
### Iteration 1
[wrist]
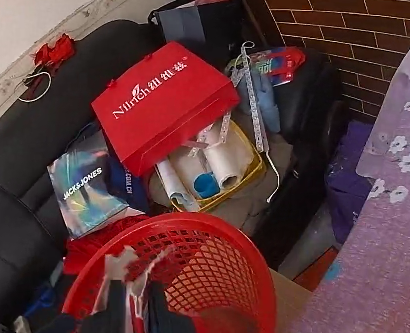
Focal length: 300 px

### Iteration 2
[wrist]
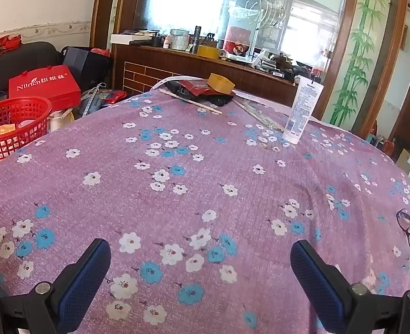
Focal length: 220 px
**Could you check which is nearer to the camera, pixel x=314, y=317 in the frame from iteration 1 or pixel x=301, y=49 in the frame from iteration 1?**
Pixel x=314, y=317 in the frame from iteration 1

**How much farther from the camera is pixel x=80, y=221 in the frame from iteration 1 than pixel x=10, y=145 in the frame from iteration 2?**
54.9 cm

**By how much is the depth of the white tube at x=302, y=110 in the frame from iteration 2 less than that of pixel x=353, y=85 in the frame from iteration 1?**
44.1 cm

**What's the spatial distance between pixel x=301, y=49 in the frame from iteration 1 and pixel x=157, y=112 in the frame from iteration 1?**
~51.7 cm

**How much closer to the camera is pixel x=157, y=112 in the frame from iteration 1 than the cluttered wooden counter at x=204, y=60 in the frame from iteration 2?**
18.7 cm

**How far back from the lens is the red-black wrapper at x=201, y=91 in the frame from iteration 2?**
~55.5 cm

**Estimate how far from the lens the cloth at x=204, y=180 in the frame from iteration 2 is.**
~31.5 cm

